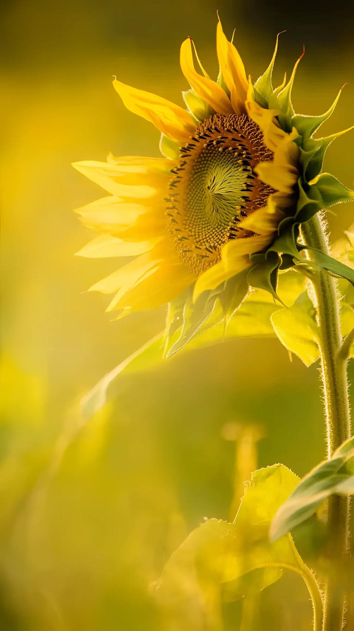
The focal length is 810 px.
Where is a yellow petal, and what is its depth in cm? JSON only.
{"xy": [232, 70], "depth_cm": 41.3}
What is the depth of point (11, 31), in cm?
58.3
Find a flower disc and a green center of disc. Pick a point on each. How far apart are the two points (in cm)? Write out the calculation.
Flower disc: pixel (215, 187), depth: about 43.0 cm
Green center of disc: pixel (213, 195), depth: about 43.3 cm
Difference in the image plane: about 0.4 cm
Depth difference = 43.3 - 43.0 = 0.3 cm
Total distance = sqrt(difference in the image plane^2 + depth difference^2) = sqrt(0.4^2 + 0.3^2) = 0.5 cm
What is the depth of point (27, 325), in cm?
56.0
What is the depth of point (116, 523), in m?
0.529
